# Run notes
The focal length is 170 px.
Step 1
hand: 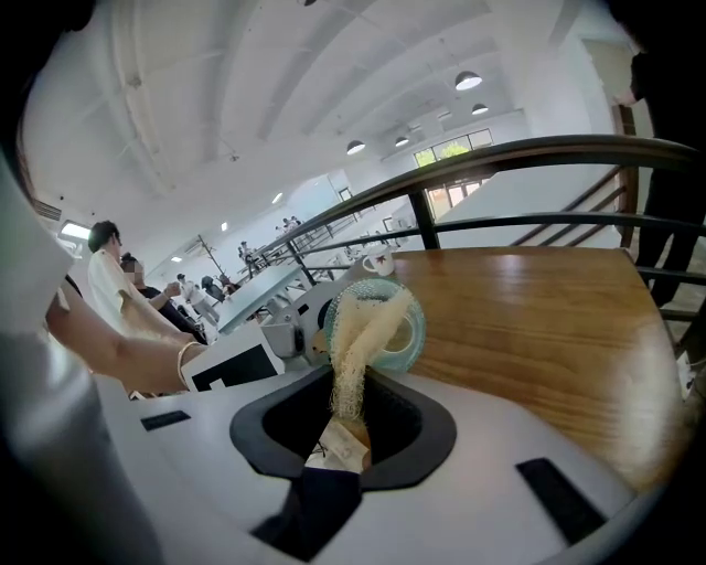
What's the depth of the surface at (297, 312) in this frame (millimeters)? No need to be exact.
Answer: Around 153mm.
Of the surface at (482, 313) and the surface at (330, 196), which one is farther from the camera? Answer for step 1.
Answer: That would be the surface at (330, 196).
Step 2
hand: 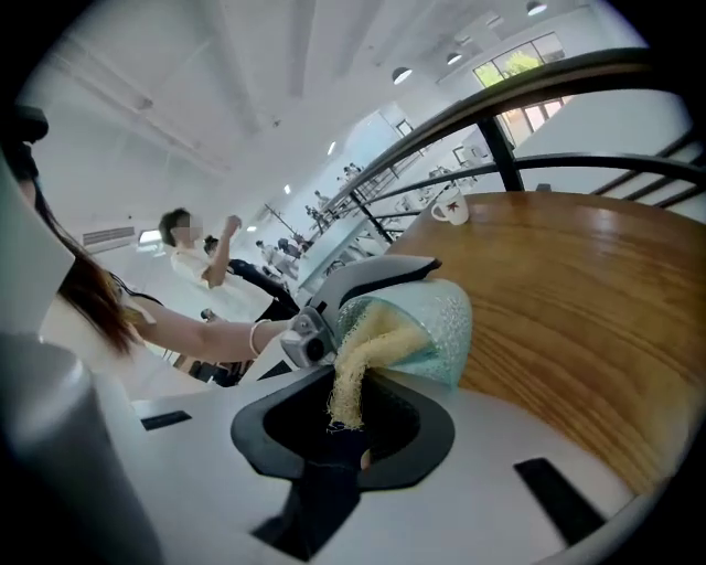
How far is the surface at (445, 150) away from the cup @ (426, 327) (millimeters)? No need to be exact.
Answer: Approximately 5083mm.
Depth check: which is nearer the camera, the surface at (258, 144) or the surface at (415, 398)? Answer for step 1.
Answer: The surface at (415, 398), by the look of it.
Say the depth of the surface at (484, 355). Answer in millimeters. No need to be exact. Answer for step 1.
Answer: About 220mm from the camera.
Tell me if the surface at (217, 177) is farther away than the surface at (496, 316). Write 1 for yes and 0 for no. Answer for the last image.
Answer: 1
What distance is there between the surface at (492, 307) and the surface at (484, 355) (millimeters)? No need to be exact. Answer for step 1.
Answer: Estimated: 117mm.
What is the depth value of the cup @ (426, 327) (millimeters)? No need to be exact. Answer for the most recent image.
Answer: 82mm from the camera.
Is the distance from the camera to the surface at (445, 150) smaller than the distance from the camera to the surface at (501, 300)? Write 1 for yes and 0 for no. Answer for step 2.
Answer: 0
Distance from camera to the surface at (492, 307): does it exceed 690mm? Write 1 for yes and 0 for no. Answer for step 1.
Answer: 0
